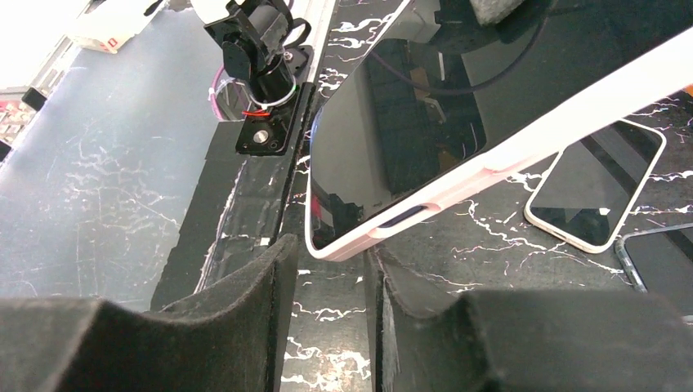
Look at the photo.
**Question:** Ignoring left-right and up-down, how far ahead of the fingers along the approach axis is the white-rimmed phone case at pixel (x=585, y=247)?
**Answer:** I'd say 8 cm.

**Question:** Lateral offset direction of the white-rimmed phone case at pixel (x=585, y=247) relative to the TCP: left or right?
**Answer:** Right!

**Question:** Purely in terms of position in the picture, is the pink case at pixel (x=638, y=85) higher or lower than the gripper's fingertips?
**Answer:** The pink case at pixel (x=638, y=85) is higher in the picture.

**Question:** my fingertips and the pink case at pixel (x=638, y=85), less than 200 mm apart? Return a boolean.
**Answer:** true

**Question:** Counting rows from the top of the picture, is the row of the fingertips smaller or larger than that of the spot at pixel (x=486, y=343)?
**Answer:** The row number is smaller for the fingertips.

